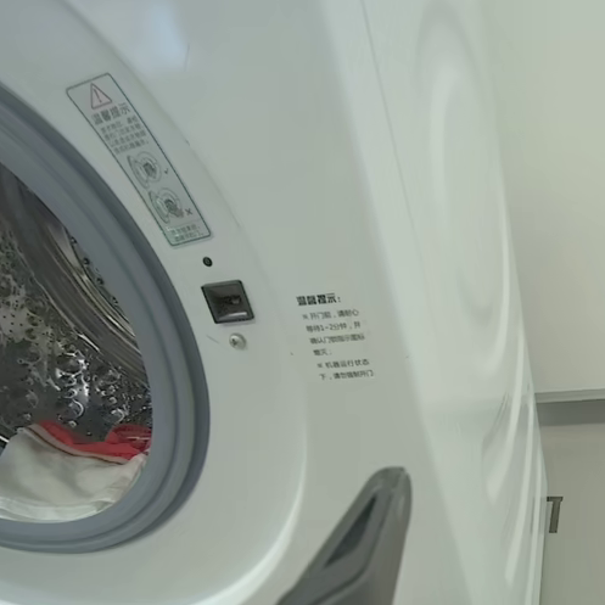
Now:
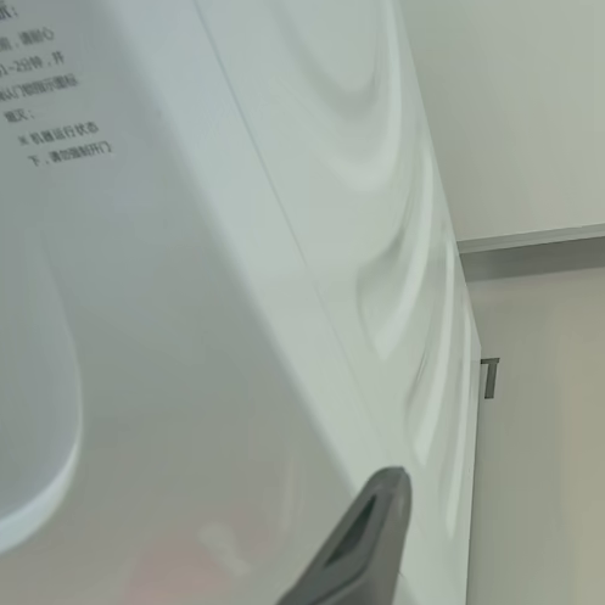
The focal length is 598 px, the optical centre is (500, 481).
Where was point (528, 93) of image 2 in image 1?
[602, 283]
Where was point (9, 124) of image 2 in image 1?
[314, 356]
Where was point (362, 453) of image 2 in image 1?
[478, 582]
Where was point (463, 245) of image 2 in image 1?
[539, 396]
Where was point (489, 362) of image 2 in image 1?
[554, 499]
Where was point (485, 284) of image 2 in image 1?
[553, 429]
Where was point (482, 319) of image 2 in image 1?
[550, 460]
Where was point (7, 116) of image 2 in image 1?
[315, 351]
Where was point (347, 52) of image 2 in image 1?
[485, 277]
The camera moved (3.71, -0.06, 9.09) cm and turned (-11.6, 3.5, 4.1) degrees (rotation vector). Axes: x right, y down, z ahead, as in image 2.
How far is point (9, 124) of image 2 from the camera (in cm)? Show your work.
Match in image 1: (314, 356)
Lens distortion: too large to triangulate
Estimated depth ~ 18.0 cm
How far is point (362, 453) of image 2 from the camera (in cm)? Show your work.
Match in image 1: (478, 582)
Lens distortion: small
Without the rotation = (478, 582) rotated by (11.6, -3.5, -4.1) degrees = (445, 463)
Shift in x = 445 - 362 = 83 px
Pixels from centre = 445 - 500 = -55 px
Depth = (focal length * move right - pixels from centre * move ahead) / shift = (598 * 3.71 - (-55) * 9.09) / 83 = (2218.58 - (-499.95)) / 83 = 2718.53 / 83 = 32.8 cm
